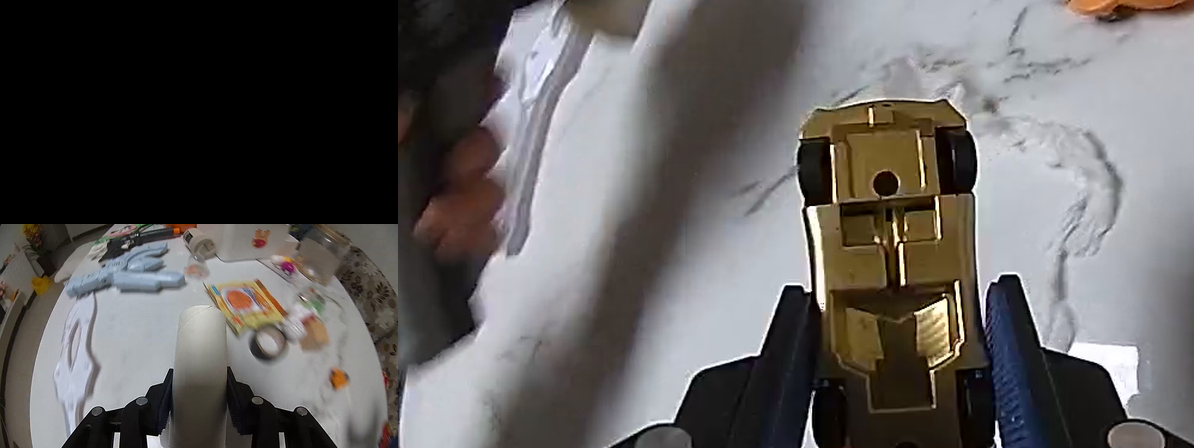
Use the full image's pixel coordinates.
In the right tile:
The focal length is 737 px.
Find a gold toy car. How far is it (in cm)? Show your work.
Location: (897, 291)
Edge pixels: (818, 306), (978, 293)
Span in the image = √((978 − 818)² + (306 − 293)²) = 161 px
True span ≈ 2.4 cm
Distance from the camera = focal length × true span / span in the image = 737 × 2.4 / 161 = 11.0 cm
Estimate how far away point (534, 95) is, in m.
0.45
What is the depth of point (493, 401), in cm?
35.3
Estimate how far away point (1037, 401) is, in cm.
8.3
